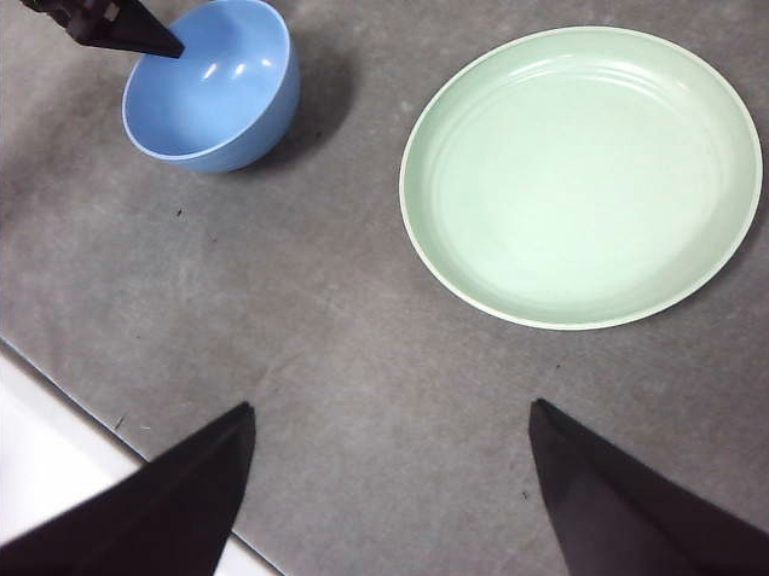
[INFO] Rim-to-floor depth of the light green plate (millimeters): 21 millimetres
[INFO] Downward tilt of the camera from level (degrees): 65 deg
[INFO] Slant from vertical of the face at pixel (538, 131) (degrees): 87 deg
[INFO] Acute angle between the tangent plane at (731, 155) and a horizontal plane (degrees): 52 deg
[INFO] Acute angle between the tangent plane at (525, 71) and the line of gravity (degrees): 50 deg
